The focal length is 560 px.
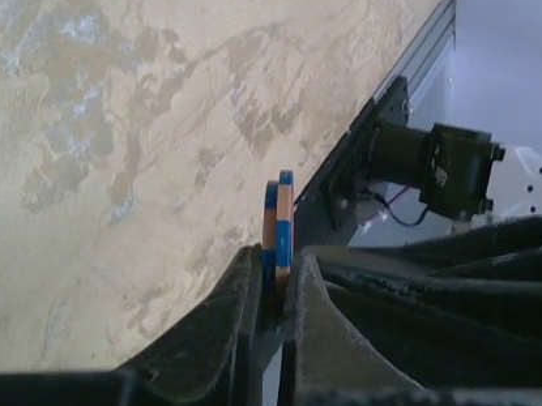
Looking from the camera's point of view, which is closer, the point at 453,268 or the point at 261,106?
the point at 453,268

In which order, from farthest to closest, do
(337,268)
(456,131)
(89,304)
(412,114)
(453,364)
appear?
(412,114) → (456,131) → (89,304) → (337,268) → (453,364)

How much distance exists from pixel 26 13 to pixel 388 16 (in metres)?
0.42

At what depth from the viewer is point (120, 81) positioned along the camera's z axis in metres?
0.30

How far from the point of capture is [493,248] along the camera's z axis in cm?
16.6

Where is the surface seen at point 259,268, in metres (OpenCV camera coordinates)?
(-0.002, 0.014, 0.128)

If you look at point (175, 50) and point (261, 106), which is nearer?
point (175, 50)

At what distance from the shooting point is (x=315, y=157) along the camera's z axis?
515 mm

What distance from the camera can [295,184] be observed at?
1.635ft

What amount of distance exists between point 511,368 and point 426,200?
1.468 ft

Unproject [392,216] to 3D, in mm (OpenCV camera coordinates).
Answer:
(152, 16, 691)

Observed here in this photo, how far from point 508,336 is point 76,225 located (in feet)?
0.77

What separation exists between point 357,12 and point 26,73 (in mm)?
347

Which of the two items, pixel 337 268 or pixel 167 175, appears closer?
pixel 337 268

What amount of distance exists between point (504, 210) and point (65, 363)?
1.244 ft

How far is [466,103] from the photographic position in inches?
33.53

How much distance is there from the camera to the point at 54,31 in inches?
10.08

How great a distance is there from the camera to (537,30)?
714 mm

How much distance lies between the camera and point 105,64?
285mm

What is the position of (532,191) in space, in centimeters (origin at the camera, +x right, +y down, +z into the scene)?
(23.2, -1.0, 48.3)

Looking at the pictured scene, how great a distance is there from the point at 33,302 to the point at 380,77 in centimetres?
43.6

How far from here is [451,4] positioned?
734 millimetres

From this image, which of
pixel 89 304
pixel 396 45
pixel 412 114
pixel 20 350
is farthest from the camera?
pixel 412 114
